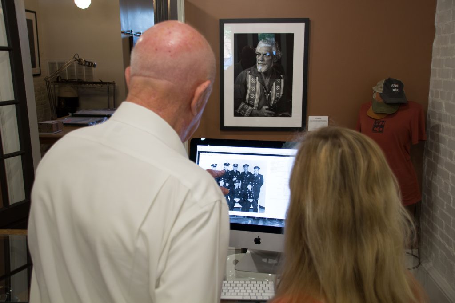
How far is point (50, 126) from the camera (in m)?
4.078
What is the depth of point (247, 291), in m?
1.433
